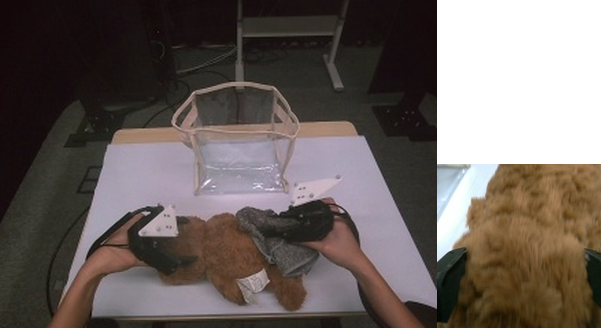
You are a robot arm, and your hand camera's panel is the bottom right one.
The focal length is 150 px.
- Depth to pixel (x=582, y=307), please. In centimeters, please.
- About 8.0cm
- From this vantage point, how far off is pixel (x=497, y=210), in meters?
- About 0.112m
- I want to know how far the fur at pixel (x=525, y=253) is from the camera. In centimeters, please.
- About 8.6cm
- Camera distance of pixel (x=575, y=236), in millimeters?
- About 101mm
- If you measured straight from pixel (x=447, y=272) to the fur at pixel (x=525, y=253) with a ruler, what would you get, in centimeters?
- About 4.2cm
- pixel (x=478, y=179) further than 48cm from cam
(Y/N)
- N
